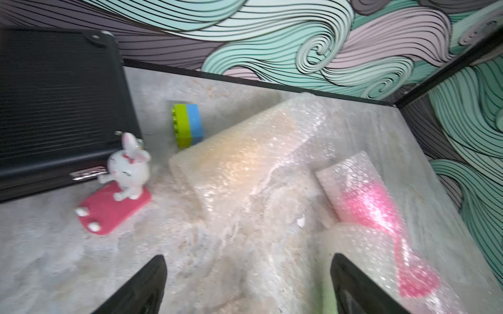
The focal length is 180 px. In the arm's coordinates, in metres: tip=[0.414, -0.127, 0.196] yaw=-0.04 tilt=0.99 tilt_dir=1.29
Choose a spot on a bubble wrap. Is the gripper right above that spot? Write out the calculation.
Bubble wrap: at (351, 182)
Spot straight below the gripper: (204, 258)
Offset right in the picture: about 0.233 m
Offset up in the picture: about 0.108 m
Picture right, in the arm's axes = (cos(yaw), sin(yaw)) = (cos(-0.04), sin(-0.04)) = (0.999, -0.040)
Picture up, in the arm's axes = (-sin(yaw), cos(yaw)) = (0.040, 0.999)
Move = offset right * picture right + offset up * picture up = 0.233 * (0.999, -0.040) + 0.108 * (0.040, 0.999) = (0.237, 0.099) m
Goal = tip + move = (0.414, -0.127) + (0.237, 0.099) = (0.651, -0.028) m
Length of the move = sqrt(0.237^2 + 0.099^2) = 0.257 m
Lined up (within 0.02 m)? 0.257 >= 0.02, so no
